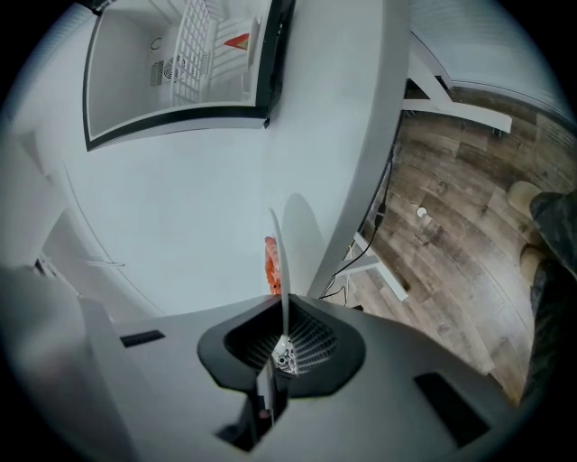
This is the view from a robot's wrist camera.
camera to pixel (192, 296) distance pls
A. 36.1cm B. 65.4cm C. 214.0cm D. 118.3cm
D
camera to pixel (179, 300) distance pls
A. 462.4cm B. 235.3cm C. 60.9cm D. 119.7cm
D
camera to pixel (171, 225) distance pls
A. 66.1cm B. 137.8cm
A
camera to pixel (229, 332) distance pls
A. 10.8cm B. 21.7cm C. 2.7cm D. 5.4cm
D
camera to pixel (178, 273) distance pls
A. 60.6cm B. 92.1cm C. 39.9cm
B
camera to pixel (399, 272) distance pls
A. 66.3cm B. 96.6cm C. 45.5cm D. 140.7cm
A
